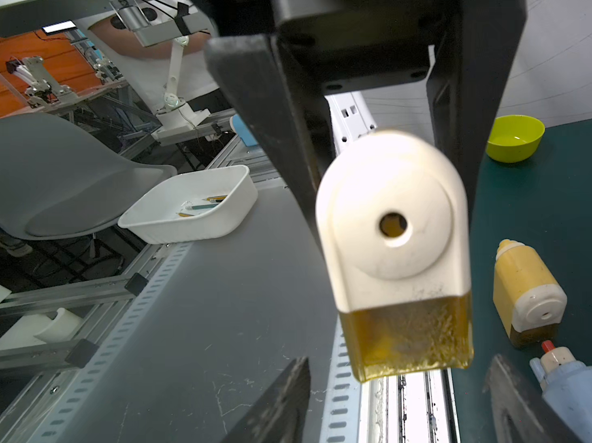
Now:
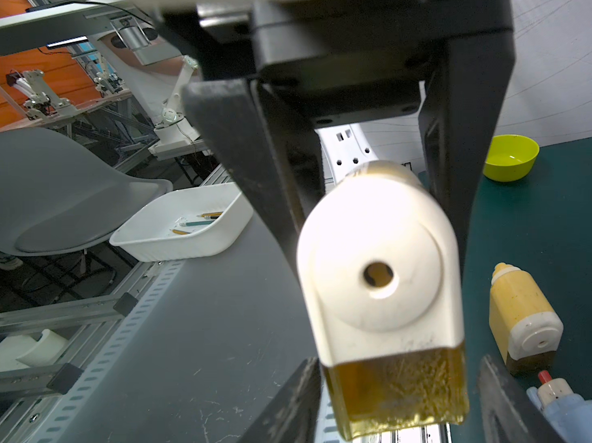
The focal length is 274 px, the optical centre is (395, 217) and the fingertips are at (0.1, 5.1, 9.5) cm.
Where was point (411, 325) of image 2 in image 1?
[422, 274]
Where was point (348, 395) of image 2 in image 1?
[362, 340]
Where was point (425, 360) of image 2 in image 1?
[432, 314]
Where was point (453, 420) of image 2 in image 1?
[458, 365]
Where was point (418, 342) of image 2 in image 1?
[428, 291]
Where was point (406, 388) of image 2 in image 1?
[414, 338]
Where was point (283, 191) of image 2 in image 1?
[301, 148]
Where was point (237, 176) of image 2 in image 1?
[258, 133]
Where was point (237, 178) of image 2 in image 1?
[257, 137]
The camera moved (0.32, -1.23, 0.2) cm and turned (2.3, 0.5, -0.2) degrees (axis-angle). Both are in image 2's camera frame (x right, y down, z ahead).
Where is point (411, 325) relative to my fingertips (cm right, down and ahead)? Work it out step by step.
Match in image 1: (422, 274)
Lens distortion: small, but non-square pixels can throw off triangulation
Depth by eye ≈ 7.8 cm
Right of the camera ≈ 0.5 cm
Down from the camera ≈ 2.9 cm
Offset = (right, down, depth) - fingertips = (0.5, 2.9, 7.8) - (0.1, 5.1, 9.5) = (0.4, -2.2, -1.7) cm
Between the fingers? no
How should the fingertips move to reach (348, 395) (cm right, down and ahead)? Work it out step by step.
Match in image 1: (362, 340)
Lens distortion: small
With the camera's turn undone = (362, 340) rotated by (-2.3, -0.5, 0.2) degrees = (358, 353)
Disparity in y = 353 - 395 = -42 px
Pixels from centre = 353 - 217 = 136 px
Depth = (focal length * move down - pixels from centre * move ahead) / disparity = (274 * (-1.23) - 136 * 0.2) / (-42) = (-337.02 - 27.2) / (-42) = -364.22 / (-42) = 8.7 cm
Right of the camera ≈ -1.5 cm
Down from the camera ≈ 5.3 cm
Offset = (right, down, depth) - fingertips = (-1.5, 5.3, 8.7) - (0.1, 5.1, 9.5) = (-1.6, 0.2, -0.8) cm
Between the fingers? yes
